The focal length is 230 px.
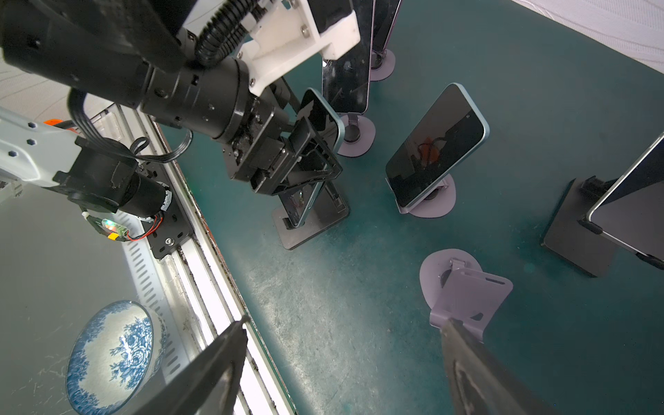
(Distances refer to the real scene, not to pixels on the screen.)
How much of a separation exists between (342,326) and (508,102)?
16.86 inches

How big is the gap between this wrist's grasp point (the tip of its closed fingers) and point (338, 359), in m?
0.252

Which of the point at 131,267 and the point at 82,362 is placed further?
the point at 131,267

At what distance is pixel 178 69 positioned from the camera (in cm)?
12.6

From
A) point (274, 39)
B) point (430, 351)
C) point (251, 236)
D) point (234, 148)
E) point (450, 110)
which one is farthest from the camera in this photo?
point (251, 236)

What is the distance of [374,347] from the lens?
0.300 meters

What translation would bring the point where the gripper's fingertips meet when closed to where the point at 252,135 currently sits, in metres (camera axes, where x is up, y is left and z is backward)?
(0.094, 0.065, -0.074)

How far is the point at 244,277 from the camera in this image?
1.175 feet

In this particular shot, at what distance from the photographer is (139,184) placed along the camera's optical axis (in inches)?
14.11

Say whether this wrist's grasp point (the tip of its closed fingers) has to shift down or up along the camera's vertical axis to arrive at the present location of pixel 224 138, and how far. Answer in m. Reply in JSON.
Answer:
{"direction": "up", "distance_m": 0.093}

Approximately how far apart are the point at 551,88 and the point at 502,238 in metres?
0.271

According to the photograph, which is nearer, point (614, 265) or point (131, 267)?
point (614, 265)

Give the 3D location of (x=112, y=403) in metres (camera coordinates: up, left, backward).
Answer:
(-0.237, 0.290, -0.291)

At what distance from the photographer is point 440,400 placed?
0.889ft

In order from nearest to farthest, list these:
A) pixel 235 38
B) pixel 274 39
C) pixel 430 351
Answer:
pixel 235 38 < pixel 274 39 < pixel 430 351

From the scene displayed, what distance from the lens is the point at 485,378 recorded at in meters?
0.065

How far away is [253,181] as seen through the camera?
0.622ft

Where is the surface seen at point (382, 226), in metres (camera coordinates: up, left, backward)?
(-0.038, -0.057, -0.353)

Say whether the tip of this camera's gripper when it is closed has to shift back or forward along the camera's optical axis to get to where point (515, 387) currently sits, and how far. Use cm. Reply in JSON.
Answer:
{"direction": "back", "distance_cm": 3.8}

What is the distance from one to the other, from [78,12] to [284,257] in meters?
0.311

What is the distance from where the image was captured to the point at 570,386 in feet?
0.846

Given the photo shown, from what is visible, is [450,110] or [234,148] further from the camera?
[450,110]

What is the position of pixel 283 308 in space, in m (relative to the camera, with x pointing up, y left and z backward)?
(-0.146, 0.088, -0.334)

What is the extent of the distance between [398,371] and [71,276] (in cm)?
55.7

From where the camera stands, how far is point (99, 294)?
0.383 m

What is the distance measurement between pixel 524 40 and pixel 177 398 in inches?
24.64

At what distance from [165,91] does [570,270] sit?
17.62 inches
